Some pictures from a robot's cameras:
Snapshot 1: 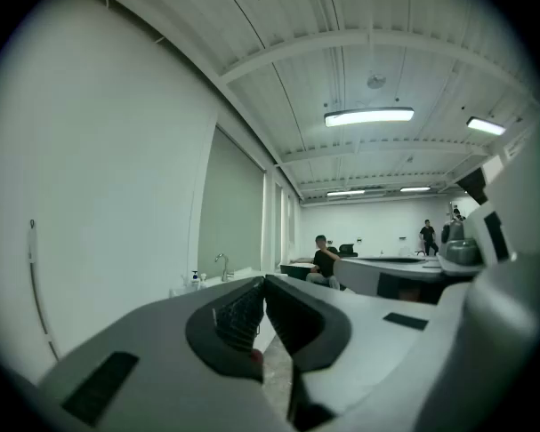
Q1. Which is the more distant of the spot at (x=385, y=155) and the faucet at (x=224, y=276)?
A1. spot at (x=385, y=155)

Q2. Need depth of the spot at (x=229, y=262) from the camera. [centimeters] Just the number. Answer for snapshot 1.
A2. 156

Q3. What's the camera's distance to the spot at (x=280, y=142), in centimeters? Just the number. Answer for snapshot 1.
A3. 221

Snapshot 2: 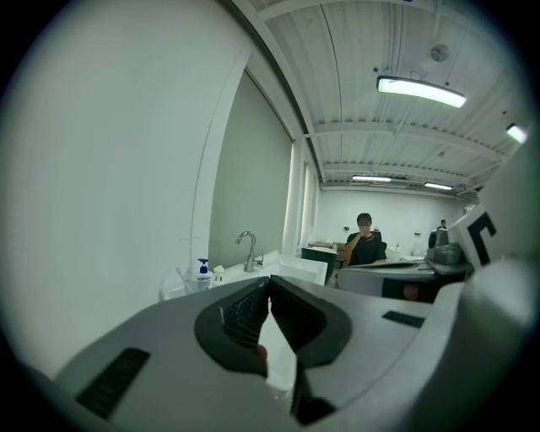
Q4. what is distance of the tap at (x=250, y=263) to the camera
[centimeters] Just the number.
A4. 74

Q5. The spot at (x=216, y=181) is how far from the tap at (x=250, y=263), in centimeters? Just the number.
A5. 57

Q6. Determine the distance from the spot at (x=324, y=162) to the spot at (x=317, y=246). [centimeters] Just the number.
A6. 233

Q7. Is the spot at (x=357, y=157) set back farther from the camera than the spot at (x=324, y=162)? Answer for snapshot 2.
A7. No.

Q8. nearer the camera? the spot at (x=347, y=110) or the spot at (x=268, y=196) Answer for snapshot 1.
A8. spot at (x=347, y=110)

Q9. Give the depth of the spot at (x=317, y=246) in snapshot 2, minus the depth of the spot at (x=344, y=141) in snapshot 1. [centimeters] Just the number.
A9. 120

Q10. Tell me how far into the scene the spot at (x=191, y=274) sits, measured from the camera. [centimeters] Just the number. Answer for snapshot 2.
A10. 47

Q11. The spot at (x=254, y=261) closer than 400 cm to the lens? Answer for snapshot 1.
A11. Yes.

